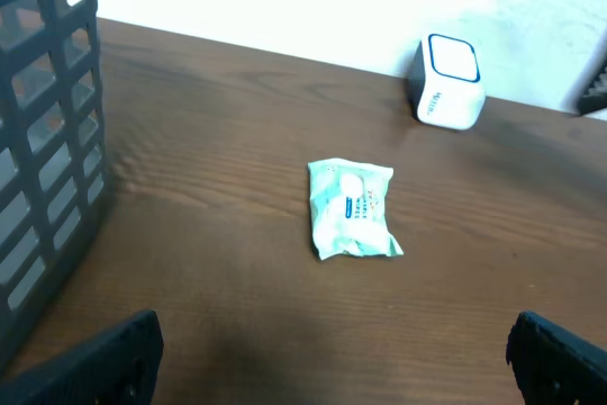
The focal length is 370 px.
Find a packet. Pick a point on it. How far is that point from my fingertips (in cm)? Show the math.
Where the fingertips would meet: at (329, 332), depth: about 9.5 cm
Packet: at (349, 183), depth: about 31.7 cm
Forward = object depth - fingertip depth = 31.7 - 9.5 = 22.2 cm
Right of the fingertips: about 1.5 cm
Down from the fingertips: about -5.0 cm
Straight-line distance = sqrt(forward^2 + right^2 + down^2) = sqrt(22.2^2 + 1.5^2 + (-5.0)^2) = 22.8 cm
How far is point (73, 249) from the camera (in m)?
0.226
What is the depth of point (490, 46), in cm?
56.7
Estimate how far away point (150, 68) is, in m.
0.436
